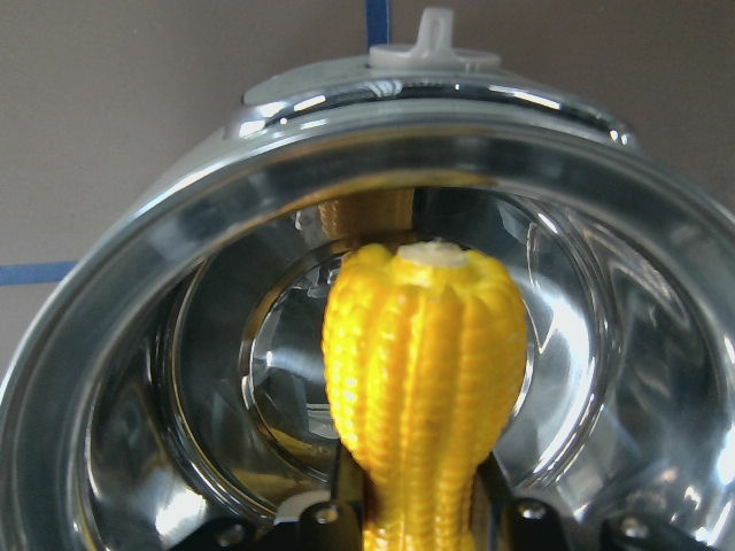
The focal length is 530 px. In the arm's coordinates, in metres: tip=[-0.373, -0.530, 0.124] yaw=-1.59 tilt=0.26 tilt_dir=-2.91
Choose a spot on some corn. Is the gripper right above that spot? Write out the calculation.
Corn: pixel (425, 338)
Where the gripper would land: (411, 467)
Offset right in the picture ≈ -0.001 m
Offset up in the picture ≈ 0.056 m
Picture right, in the arm's axes = (cos(yaw), sin(yaw)) = (cos(-1.59), sin(-1.59)) = (-0.019, -1.000)
Picture up, in the arm's axes = (-sin(yaw), cos(yaw)) = (1.000, -0.019)
Move = offset right × picture right + offset up × picture up = -0.001 × (-0.019, -1.000) + 0.056 × (1.000, -0.019) = (0.056, 0.000) m
Target = tip + move = (-0.373, -0.530) + (0.056, 0.000) = (-0.317, -0.530) m
Length of the move = √(0.056² + 0.000²) = 0.056 m
Lined up (within 0.02 m)? 0.056 ≥ 0.02, so no
